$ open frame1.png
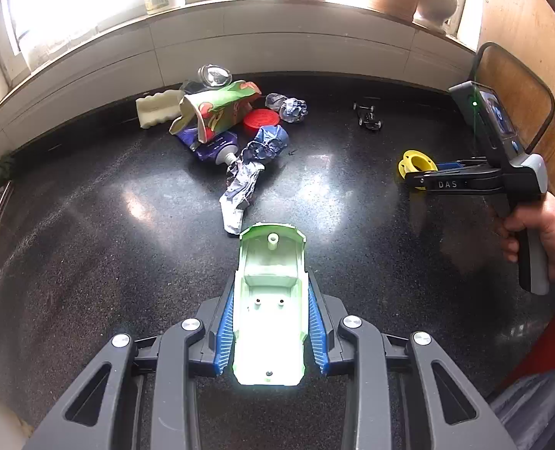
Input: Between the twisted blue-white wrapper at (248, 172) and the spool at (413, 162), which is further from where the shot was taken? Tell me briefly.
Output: The spool is farther.
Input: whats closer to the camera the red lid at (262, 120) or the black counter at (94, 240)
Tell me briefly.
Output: It's the black counter.
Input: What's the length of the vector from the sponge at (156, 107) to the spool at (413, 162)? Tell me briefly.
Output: About 38.5cm.
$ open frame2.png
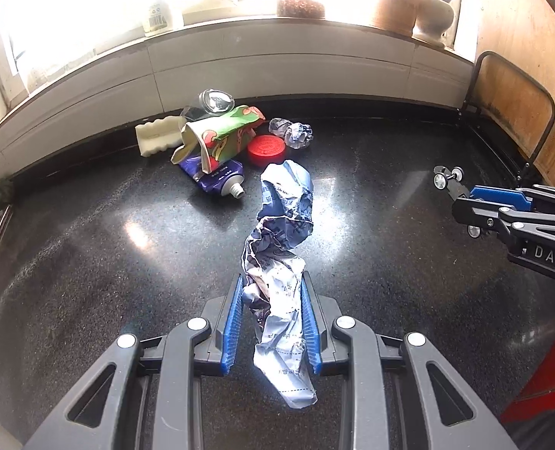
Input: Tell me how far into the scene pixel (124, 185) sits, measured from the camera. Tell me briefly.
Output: Maybe 28.3cm.
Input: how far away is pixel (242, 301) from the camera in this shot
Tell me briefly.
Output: Depth: 10.9cm.
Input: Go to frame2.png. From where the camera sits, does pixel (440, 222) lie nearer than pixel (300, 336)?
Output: nope
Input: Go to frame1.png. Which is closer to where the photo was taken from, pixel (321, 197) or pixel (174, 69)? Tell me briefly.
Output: That's pixel (321, 197).
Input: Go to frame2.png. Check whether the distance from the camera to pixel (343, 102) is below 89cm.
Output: yep
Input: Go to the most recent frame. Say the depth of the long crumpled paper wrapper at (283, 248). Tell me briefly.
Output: I'd say 11.9cm.
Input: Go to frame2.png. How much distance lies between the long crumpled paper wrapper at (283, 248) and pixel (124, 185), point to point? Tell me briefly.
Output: The distance is about 28.5cm.
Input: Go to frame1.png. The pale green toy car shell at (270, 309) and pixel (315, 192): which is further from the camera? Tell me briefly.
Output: Probably pixel (315, 192).
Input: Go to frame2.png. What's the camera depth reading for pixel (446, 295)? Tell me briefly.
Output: Estimated at 19.5cm.
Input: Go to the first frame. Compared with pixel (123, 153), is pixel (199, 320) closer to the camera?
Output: yep
